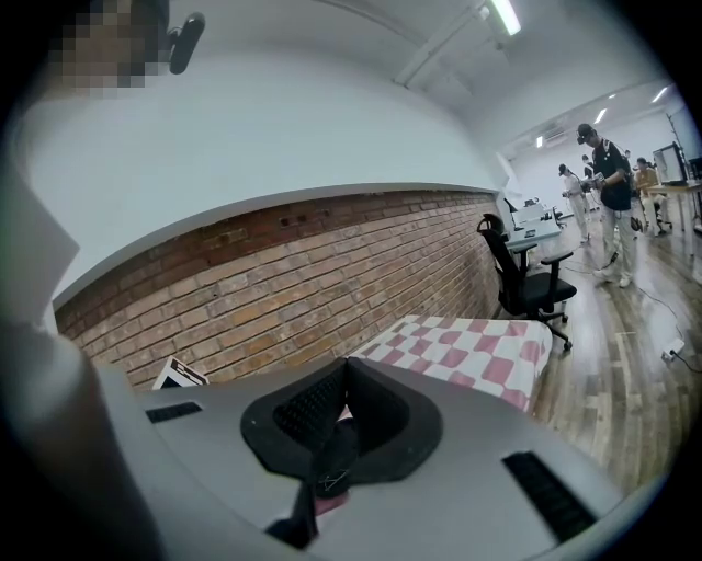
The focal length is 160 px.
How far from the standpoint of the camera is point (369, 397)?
79mm

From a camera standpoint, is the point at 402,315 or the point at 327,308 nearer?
the point at 327,308

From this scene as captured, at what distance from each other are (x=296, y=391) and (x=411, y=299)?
0.890 metres

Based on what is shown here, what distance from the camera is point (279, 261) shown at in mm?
608

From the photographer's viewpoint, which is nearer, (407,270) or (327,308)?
(327,308)

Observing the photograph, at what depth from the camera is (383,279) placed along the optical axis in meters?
0.811

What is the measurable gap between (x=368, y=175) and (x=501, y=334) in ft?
2.625

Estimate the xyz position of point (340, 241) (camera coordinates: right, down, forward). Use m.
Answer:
(-0.053, -0.167, 0.735)

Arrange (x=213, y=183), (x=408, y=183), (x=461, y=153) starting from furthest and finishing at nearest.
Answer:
(x=461, y=153), (x=408, y=183), (x=213, y=183)

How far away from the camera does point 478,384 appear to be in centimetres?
28.5

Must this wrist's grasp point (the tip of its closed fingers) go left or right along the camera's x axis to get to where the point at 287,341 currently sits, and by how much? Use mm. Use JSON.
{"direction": "left", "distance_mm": 237}

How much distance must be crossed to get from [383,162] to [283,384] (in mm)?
955

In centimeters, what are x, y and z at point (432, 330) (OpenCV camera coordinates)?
(31.4, 20.4, 59.7)

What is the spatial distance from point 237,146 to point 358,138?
22.23 inches

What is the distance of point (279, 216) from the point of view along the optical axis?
62.5 cm

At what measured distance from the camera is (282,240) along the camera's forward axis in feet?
2.041

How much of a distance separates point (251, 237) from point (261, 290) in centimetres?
21.1

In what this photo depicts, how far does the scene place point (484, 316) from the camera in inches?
50.66

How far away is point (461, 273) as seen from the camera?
116.2cm

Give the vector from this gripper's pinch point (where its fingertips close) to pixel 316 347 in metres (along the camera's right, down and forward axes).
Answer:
(-0.137, 0.225, 0.520)

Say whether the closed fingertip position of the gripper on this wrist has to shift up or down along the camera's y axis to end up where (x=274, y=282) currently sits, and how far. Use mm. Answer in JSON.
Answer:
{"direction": "up", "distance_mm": 39}

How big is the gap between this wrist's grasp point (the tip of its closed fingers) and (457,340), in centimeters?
52.9

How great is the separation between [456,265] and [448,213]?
0.443m

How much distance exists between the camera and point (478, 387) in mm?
277

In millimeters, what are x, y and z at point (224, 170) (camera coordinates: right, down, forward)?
(-437, -369, 421)

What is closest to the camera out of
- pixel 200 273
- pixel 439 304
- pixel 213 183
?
pixel 213 183
